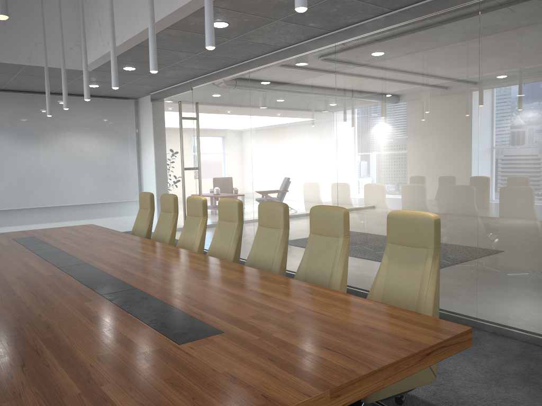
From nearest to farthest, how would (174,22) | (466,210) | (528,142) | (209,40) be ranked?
1. (209,40)
2. (528,142)
3. (466,210)
4. (174,22)

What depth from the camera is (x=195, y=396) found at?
71.1 inches

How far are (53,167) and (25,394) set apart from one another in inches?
378

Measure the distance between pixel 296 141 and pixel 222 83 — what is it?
2.34 m

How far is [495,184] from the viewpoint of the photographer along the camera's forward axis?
4660 mm

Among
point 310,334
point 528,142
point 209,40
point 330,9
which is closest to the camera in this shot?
point 310,334

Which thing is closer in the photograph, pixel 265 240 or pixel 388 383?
pixel 388 383

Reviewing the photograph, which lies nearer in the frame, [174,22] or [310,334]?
[310,334]

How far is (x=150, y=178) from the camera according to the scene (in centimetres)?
1144

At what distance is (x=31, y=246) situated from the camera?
5493mm

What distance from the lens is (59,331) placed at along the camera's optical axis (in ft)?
8.46

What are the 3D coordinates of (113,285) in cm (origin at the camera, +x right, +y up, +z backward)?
(-120, -62, -356)

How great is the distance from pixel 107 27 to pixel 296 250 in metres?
4.31

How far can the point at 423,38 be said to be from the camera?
17.0ft

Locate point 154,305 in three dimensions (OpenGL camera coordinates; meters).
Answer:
(-0.75, -0.66, -3.00)

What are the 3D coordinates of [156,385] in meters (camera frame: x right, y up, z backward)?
(-0.46, -0.74, -1.91)

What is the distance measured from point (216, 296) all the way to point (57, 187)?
8.68 metres

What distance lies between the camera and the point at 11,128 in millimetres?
9961

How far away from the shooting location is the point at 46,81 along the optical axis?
730cm

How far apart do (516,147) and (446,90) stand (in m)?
0.98

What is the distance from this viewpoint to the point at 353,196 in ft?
20.2

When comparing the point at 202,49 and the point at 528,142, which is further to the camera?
the point at 202,49

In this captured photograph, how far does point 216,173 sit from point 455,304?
5.15 m
